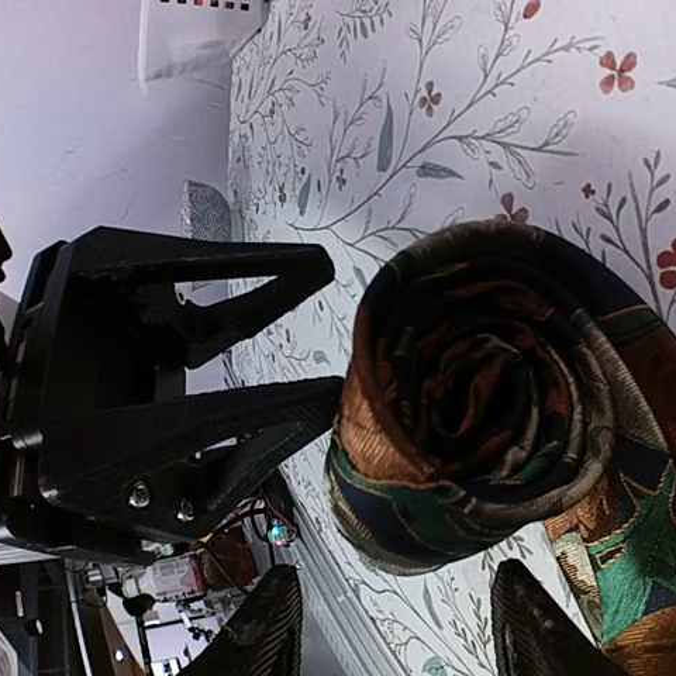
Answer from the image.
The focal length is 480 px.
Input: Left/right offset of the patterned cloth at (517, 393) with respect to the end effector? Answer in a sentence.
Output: Compared with the fingertips, the patterned cloth at (517, 393) sits off to the side by 3 cm to the right.
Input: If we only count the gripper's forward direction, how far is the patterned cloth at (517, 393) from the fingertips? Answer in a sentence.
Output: Only counting the approach direction, the patterned cloth at (517, 393) is forward of the fingertip plane by 2 cm.
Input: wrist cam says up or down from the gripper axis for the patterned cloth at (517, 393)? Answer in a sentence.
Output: In this camera frame, the fingers aim at the patterned cloth at (517, 393) once they move up.
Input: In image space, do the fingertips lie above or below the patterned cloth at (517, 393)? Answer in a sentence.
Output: The fingertips appear below the patterned cloth at (517, 393) in the picture.
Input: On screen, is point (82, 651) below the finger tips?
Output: Yes.
